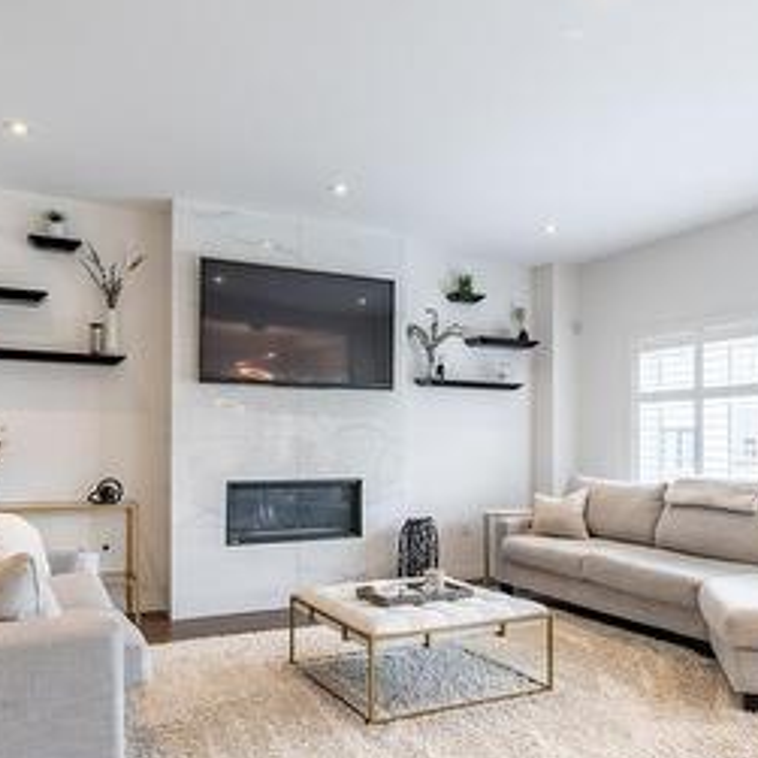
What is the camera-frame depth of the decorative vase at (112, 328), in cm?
463.3
